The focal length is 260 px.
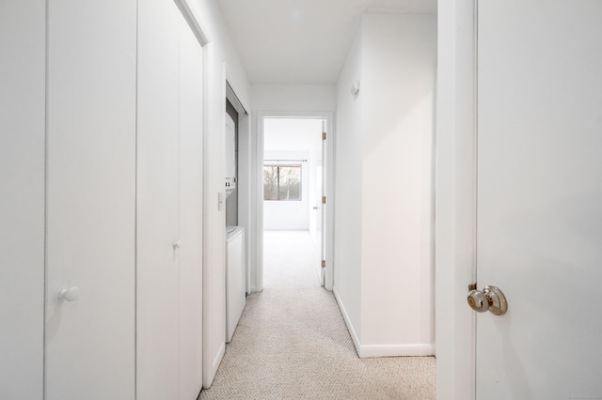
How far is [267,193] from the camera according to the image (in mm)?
8477

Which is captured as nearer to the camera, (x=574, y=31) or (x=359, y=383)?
(x=574, y=31)

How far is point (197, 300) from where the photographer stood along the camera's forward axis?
4.79 ft

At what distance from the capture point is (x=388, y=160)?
1.88 meters

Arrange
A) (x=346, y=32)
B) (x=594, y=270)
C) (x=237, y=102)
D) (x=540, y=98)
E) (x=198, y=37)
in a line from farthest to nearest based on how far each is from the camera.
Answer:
(x=237, y=102) → (x=346, y=32) → (x=198, y=37) → (x=540, y=98) → (x=594, y=270)

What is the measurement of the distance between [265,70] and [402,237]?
6.97 ft

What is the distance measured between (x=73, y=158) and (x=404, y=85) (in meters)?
1.92

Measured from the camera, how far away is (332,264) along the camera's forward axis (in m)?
3.18

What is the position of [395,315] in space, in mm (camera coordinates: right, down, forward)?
(688, 839, 1919)

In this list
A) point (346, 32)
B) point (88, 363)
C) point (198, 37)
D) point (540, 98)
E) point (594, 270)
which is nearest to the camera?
point (594, 270)

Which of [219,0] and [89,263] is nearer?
[89,263]

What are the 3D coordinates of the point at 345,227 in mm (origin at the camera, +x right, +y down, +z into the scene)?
(422, 262, 2488)

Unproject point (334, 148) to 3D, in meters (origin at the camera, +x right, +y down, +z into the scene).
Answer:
(0.39, -0.60, 3.08)

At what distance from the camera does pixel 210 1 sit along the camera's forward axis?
159 cm

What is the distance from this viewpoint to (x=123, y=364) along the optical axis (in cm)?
81

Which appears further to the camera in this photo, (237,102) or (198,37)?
(237,102)

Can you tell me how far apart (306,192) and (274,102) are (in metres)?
5.46

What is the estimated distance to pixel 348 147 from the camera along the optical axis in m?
2.39

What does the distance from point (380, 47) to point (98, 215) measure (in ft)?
6.42

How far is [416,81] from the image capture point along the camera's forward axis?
1875 mm

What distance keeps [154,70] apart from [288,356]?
193cm

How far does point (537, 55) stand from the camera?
22.1 inches

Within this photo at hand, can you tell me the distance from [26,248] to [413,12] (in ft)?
7.72
